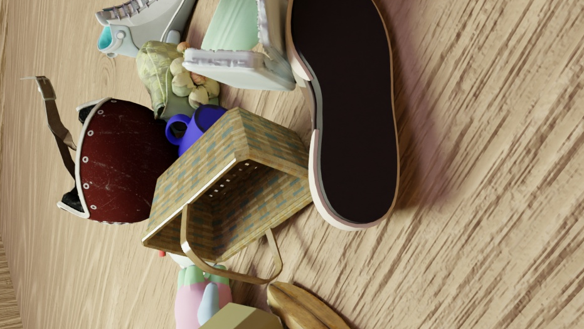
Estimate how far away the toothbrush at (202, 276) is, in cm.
105.3
